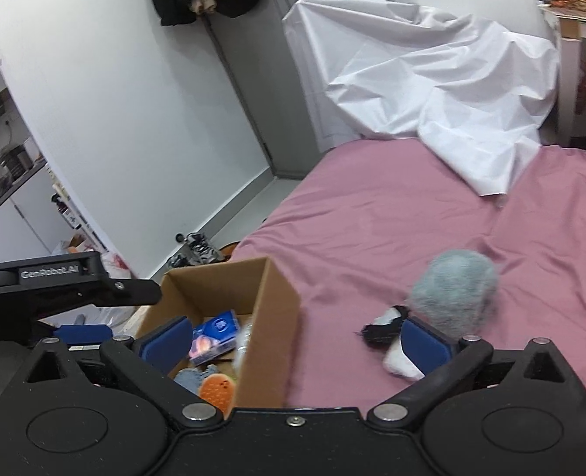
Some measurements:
Q: How much farther from the camera is the fuzzy grey-blue plush @ <455, 290> than the spot at pixel <273, 439> in cm?
A: 18.9 cm.
Q: Estimate the distance from the camera to the spot at pixel <440, 74>. I need it in cm.
A: 62.5 cm.
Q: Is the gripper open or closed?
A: It is open.
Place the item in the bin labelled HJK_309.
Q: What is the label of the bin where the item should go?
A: The item should go in the bin labelled HJK_309.
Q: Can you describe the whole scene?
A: A black gripper with blue pads is held over a table covered with a cloth. An open cardboard box with several items inside is on the left, and a fuzzy grey object sits on the cloth to the right with smaller black and white items beside it. A crumpled white sheet lies at the far end of the table, and a plain light-coloured panel stands behind the box.
Q: How far is the spot at pixel <476, 33> from me, looking through this camera in cm?
A: 63.9 cm.
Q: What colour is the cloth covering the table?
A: The cloth is a dusty pink or mauve colour.
